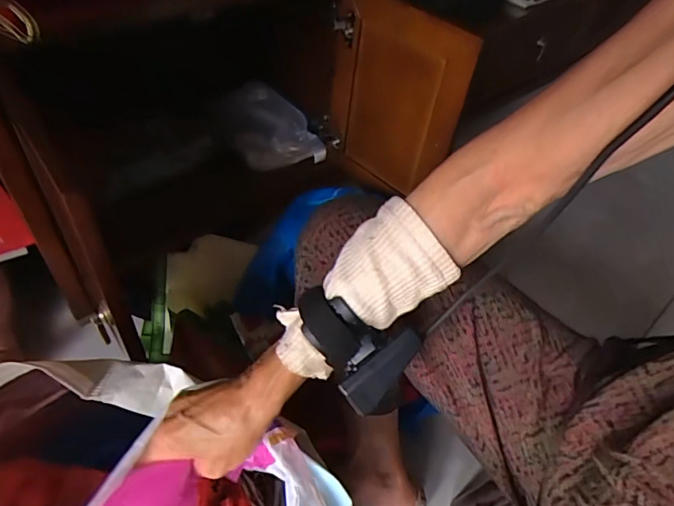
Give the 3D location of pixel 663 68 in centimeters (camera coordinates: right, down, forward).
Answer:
(14.4, -8.1, 21.0)

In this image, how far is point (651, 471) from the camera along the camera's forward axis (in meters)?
0.27

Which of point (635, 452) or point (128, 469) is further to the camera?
point (128, 469)

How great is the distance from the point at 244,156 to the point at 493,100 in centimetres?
84.2

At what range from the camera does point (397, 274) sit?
0.32 m

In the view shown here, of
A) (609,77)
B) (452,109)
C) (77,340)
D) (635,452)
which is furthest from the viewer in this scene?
(77,340)

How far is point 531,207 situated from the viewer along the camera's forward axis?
306 mm

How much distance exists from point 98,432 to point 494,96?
1.32m

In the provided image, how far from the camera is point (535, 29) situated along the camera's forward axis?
134.2 centimetres

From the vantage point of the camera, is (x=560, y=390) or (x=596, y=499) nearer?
(x=596, y=499)

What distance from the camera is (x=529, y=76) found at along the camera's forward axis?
1.46 metres

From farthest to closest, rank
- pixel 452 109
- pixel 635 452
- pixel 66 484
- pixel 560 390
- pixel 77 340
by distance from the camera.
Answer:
1. pixel 77 340
2. pixel 452 109
3. pixel 66 484
4. pixel 560 390
5. pixel 635 452

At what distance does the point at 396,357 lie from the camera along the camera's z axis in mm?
345

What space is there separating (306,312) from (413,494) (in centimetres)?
38.3

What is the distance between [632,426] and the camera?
12.22 inches

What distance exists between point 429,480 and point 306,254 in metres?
0.47

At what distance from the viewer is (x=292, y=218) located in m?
0.84

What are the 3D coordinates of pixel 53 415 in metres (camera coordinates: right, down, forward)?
(-0.317, 0.182, 0.534)

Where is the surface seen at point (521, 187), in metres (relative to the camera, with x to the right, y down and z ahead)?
(0.115, -0.041, 0.296)

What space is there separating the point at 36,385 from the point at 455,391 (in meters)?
0.38

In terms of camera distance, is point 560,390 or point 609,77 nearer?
point 609,77

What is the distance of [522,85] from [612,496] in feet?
4.67

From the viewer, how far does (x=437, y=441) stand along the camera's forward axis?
2.452 ft
